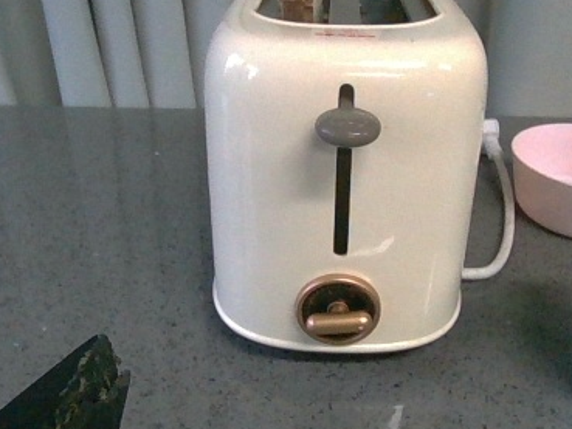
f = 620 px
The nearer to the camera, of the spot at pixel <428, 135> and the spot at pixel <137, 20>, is the spot at pixel <428, 135>.
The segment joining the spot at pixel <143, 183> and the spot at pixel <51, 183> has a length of 7.2cm.
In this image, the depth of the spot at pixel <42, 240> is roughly 41.9cm.
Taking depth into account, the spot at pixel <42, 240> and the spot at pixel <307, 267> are 22.5cm apart.
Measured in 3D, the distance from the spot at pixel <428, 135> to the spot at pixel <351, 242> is 5.6cm.
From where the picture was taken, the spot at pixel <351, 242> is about 26.7cm away.
